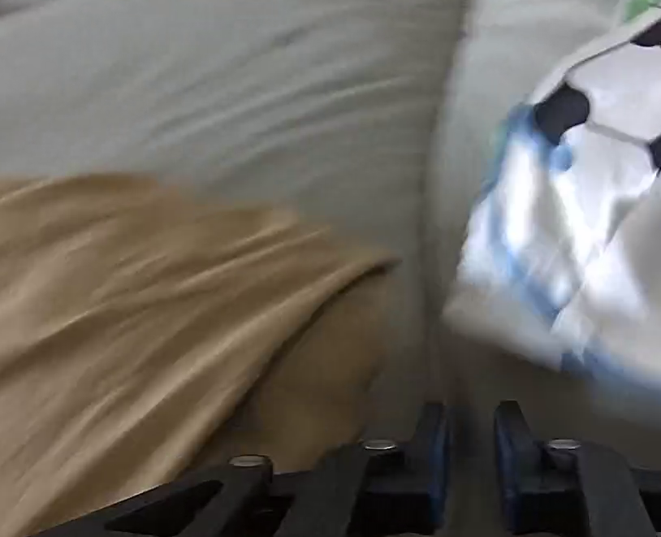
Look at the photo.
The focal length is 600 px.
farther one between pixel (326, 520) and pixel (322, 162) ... pixel (322, 162)
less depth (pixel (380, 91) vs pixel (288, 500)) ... pixel (288, 500)
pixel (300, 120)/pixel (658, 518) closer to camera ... pixel (658, 518)
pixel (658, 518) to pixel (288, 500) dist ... 2.1 inches
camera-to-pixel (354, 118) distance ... 12.9 inches
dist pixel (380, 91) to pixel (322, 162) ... 2.7 inches
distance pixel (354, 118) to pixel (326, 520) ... 11.0 inches
